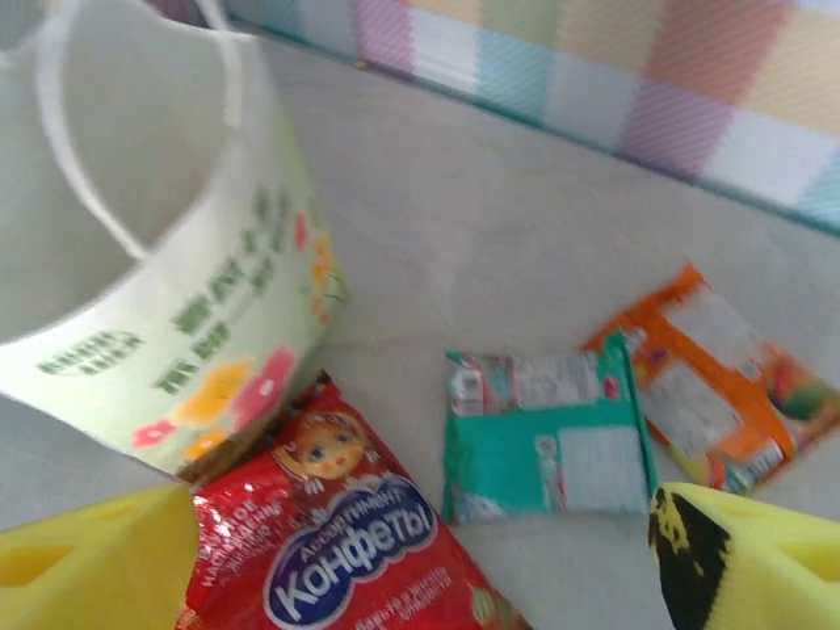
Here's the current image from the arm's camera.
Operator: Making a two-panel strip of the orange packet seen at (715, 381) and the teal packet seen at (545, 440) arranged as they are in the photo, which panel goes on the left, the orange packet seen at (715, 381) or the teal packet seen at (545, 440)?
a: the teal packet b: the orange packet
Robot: a
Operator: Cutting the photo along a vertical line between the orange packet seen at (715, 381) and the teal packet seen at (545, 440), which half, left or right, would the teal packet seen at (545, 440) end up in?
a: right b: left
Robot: b
